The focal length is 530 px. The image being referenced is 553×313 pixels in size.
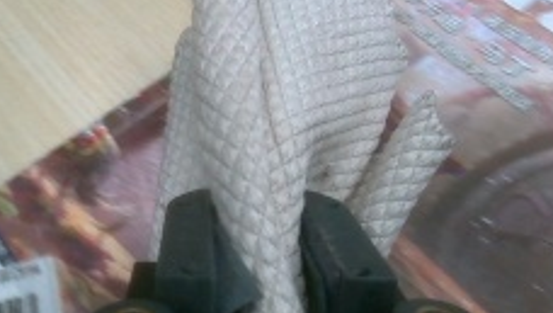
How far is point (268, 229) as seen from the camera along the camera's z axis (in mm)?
80

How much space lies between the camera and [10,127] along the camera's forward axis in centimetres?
13.3

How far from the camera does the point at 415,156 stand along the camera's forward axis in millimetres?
104

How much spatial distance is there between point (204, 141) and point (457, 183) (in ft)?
0.213

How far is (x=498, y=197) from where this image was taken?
0.125 meters

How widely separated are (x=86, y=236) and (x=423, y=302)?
75 mm

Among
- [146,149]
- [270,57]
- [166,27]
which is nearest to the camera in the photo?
[270,57]

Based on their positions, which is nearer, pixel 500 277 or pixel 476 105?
pixel 500 277

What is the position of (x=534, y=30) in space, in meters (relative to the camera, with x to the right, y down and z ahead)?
(0.066, -0.032, 0.151)

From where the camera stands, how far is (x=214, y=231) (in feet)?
0.266

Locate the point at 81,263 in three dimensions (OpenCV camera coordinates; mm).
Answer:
(-43, 23, 110)

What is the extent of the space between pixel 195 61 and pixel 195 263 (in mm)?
38

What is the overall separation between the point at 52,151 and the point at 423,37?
3.95 inches

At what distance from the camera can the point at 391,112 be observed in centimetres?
13.2

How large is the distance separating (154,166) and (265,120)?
4.5cm

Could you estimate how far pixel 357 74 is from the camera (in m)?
0.104

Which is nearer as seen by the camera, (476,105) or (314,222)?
(314,222)

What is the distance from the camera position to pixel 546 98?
0.139 metres

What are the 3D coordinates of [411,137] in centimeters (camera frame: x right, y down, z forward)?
(2.5, -0.4, 10.7)

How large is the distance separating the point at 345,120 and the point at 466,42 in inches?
2.49

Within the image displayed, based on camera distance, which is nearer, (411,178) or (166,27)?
(411,178)

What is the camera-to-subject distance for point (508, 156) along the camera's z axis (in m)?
0.130

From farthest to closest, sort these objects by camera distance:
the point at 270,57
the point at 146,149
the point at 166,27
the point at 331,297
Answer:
the point at 166,27 → the point at 146,149 → the point at 270,57 → the point at 331,297
